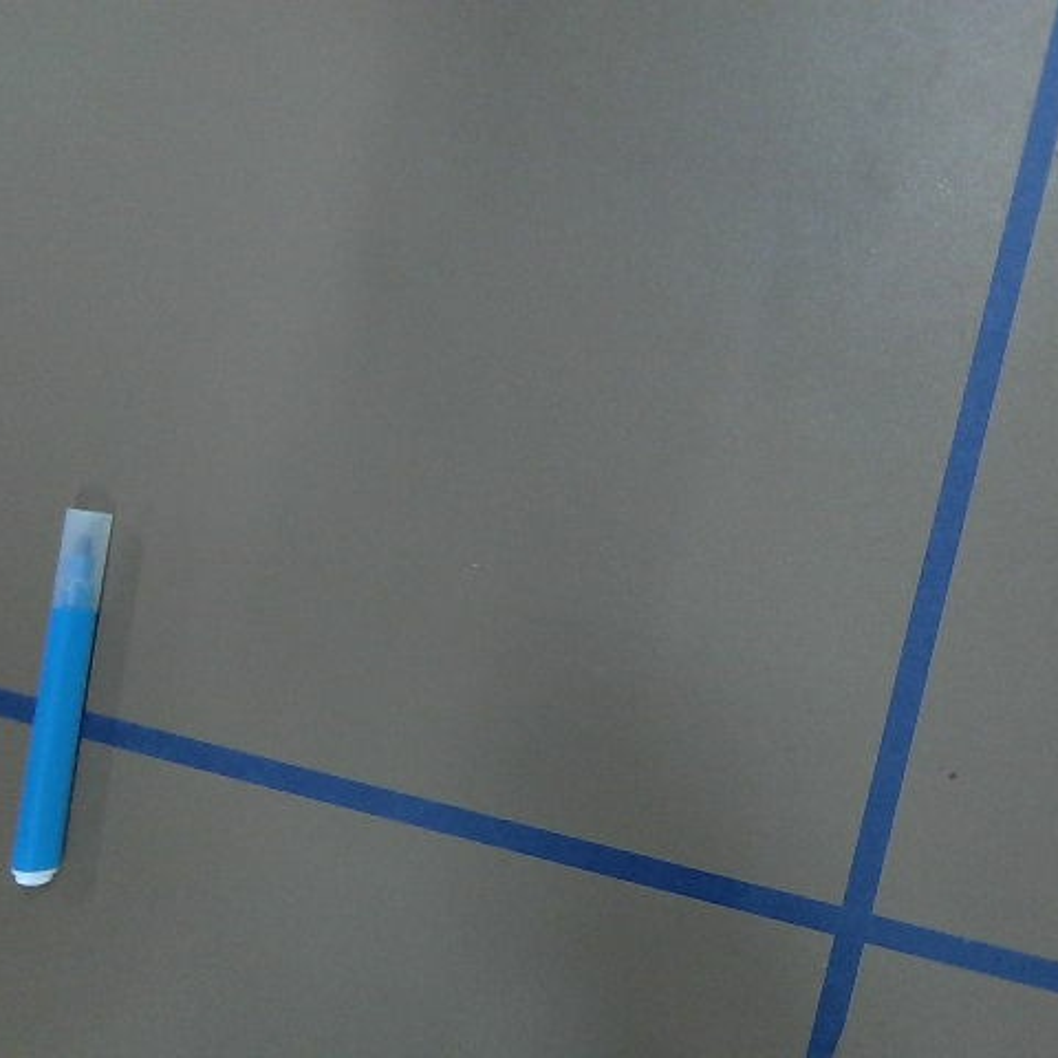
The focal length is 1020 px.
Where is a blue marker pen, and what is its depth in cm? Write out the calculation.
Pixel: (38, 847)
Edges: (33, 884), (89, 511)
Size in the image = sqrt((89 - 33)^2 + (884 - 511)^2) = 377 px
Physical size: about 13.1 cm
Distance = focal length * physical size / size in the image = 1020 * 13.1 / 377 = 35.4 cm
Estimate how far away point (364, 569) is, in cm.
36.1
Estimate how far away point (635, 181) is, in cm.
36.0
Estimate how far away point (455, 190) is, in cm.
36.5
